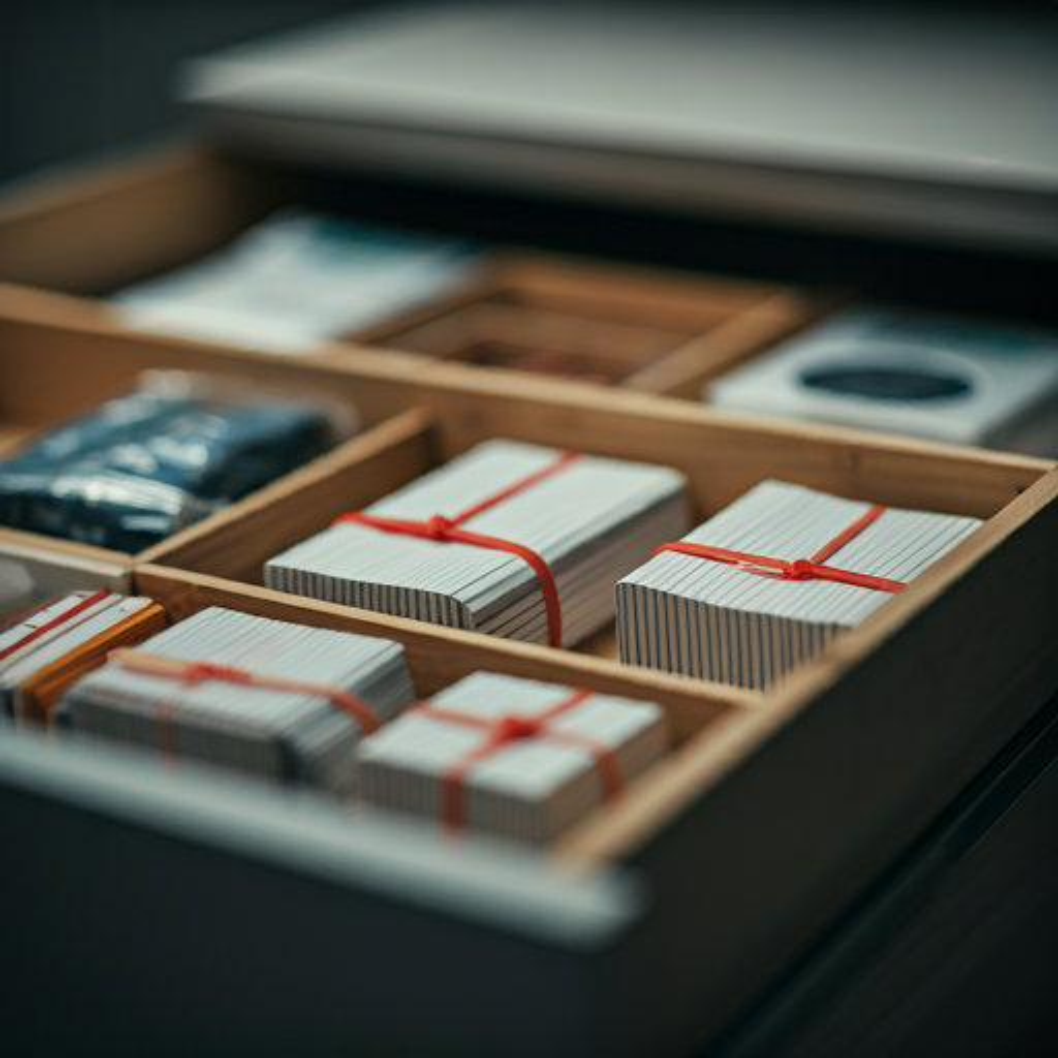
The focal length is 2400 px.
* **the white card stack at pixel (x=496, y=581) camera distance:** 0.566 m
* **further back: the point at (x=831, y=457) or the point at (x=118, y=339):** the point at (x=118, y=339)
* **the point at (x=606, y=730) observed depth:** 0.490 m
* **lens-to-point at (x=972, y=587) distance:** 0.534 m
